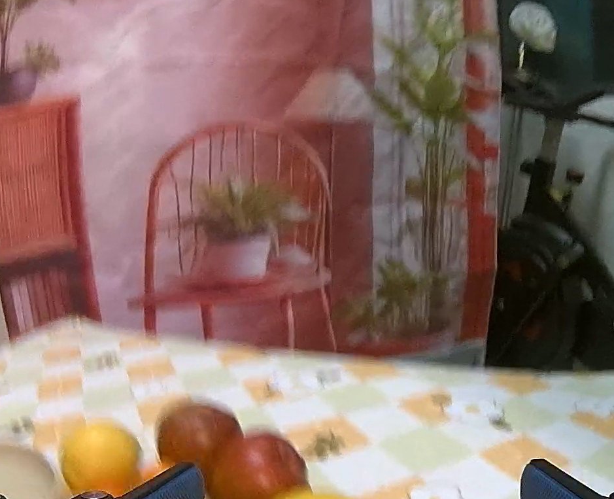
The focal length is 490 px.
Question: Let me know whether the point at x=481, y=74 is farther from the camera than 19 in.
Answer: yes

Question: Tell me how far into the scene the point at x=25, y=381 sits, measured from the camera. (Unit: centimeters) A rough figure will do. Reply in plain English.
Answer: From where the picture was taken, the point at x=25, y=381 is about 50 cm away.

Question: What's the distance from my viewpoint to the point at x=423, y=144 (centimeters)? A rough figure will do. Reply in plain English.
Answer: Relative to the camera, the point at x=423, y=144 sits at a depth of 118 cm.

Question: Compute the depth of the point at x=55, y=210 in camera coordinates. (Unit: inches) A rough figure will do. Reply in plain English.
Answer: The point at x=55, y=210 is at a depth of 35 in.

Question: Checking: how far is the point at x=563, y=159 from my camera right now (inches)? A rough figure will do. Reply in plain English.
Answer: The distance from the camera to the point at x=563, y=159 is 58 in.

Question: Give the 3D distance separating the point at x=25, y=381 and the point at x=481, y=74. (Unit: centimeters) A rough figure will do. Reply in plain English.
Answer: The vector from the point at x=25, y=381 to the point at x=481, y=74 has a length of 124 cm.

